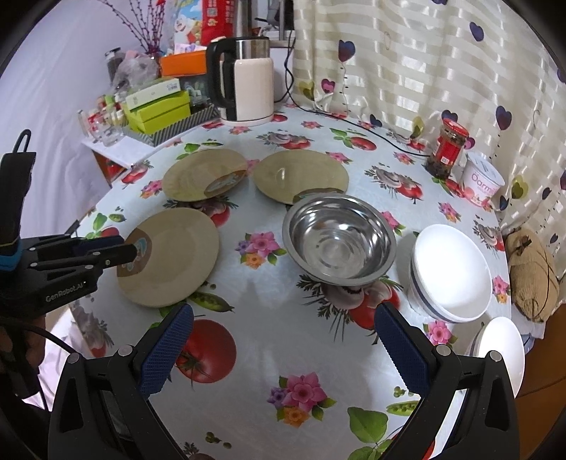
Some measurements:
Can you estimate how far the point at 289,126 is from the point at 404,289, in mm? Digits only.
449
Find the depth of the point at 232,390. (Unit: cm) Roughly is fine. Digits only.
16
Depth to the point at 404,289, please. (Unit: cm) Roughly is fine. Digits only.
23
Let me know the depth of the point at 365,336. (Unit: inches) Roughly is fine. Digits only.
8
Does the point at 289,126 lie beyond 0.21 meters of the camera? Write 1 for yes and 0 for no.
1
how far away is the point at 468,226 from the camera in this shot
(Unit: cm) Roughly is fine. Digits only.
30
